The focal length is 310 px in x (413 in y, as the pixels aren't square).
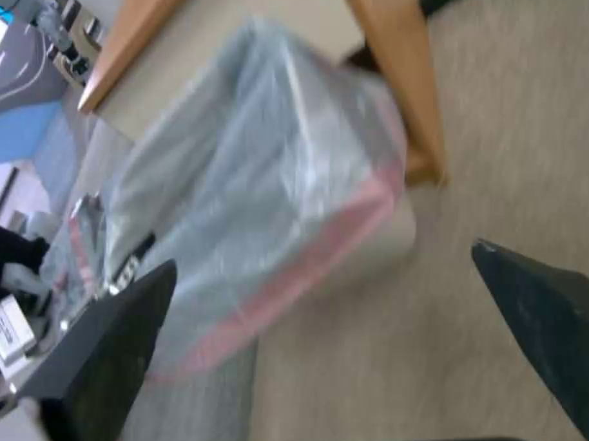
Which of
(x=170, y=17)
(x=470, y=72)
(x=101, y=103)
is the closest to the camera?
(x=170, y=17)

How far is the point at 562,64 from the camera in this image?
0.475 m

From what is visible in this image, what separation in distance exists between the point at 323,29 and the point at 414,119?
0.632 ft

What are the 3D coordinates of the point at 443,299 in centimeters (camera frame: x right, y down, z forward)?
(23.2, 9.2, 48.6)

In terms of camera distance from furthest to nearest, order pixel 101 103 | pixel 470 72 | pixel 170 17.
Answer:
pixel 470 72 → pixel 101 103 → pixel 170 17

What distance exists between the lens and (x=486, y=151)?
1.672 feet

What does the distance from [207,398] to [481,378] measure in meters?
0.591

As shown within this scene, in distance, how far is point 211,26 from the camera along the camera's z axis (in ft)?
1.213

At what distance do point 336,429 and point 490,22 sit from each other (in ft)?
2.027

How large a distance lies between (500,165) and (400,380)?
0.990 feet

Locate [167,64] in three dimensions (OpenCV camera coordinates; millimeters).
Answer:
(-164, -152, 407)

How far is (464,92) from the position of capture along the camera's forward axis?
56.4 centimetres

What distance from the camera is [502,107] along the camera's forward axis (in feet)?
1.684

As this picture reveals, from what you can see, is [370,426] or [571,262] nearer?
[571,262]

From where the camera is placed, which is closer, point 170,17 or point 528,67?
point 170,17

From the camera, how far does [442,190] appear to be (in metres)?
0.539

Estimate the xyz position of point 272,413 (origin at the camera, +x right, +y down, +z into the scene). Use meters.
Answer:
(-0.043, 0.287, 0.620)

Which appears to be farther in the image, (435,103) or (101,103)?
(435,103)

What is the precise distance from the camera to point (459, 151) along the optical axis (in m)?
0.538

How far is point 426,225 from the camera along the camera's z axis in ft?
1.768

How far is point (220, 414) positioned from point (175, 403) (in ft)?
0.619

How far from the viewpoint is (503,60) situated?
53.6cm

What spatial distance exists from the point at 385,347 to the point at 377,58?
0.340m
